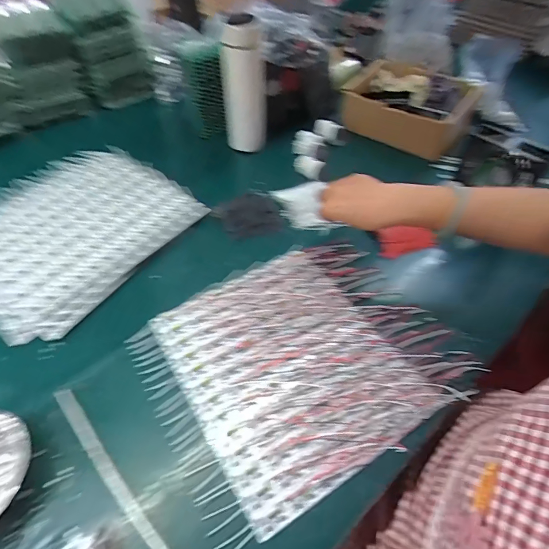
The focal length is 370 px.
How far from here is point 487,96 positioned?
29.52 inches

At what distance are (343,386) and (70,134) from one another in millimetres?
858

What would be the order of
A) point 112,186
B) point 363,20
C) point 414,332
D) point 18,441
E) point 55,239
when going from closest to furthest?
point 18,441 < point 414,332 < point 55,239 < point 112,186 < point 363,20

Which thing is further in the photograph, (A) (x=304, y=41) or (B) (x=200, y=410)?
(A) (x=304, y=41)

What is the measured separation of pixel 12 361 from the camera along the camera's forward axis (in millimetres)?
469

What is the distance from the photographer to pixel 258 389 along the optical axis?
1.453ft

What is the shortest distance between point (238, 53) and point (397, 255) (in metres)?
0.409

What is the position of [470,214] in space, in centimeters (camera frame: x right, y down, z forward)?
(23.3, -7.2, 44.5)

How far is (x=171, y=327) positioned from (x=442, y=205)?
1.234 feet

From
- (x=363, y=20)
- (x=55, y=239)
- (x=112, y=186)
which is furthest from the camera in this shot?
(x=363, y=20)

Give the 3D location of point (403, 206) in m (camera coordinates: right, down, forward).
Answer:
(0.156, -0.082, 0.451)

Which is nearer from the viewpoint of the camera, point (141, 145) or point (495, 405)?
point (495, 405)

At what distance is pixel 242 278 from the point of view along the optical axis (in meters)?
0.553

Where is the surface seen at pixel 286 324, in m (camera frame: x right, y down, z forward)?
(0.016, 0.066, 0.497)

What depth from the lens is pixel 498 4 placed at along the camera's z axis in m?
0.901

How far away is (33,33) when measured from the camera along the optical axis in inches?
27.11

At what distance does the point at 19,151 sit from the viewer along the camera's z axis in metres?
0.904

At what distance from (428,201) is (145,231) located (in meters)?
0.409

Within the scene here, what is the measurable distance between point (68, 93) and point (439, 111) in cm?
76.3

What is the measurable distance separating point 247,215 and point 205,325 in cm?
21.6

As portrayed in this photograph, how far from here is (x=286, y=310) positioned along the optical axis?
1.683 feet

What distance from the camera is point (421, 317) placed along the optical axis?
19.93 inches
